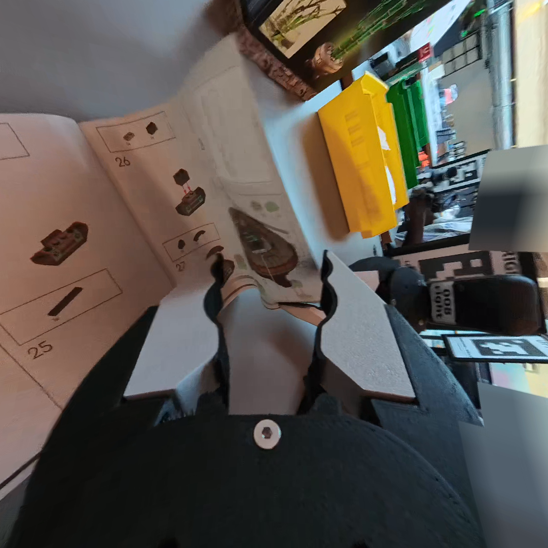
Is the spot at [350, 157] farther from the camera than the spot at [95, 104], or is it the other way around? Tell me briefly.
The more distant is the spot at [350, 157].
Is the spot at [426, 163] nearer the camera than the spot at [515, 118], or is it the reverse? Tell me briefly.
Should be the spot at [426, 163].
For this photo, is the spot at [247, 386] or the spot at [6, 155] closer to the camera? Tell me briefly.
Going with the spot at [6, 155].
Based on this photo, what's the distance between the spot at [247, 386] and the spot at [387, 202]? A rough figure will do. Tell me briefly.
It comes to 0.43 meters.
Tell me the distance from the viewpoint to the spot at [387, 202]. A rough figure will do. Tell me briefly.
The camera is 0.46 meters from the spot at [387, 202].
What's the 3D distance the spot at [515, 118] to the spot at [426, 163]? A rough figure will do. Tell me briefly.
Around 5.31 meters, point to point.
